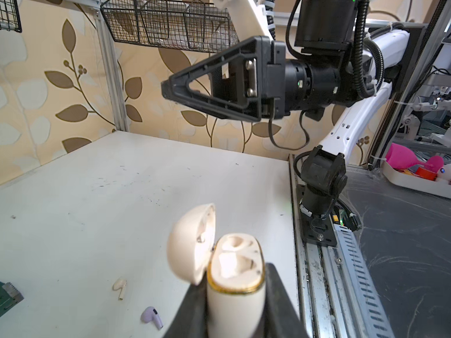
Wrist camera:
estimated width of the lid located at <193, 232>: 1.8 cm
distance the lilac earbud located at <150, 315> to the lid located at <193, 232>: 27.5 cm
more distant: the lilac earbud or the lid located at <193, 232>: The lilac earbud
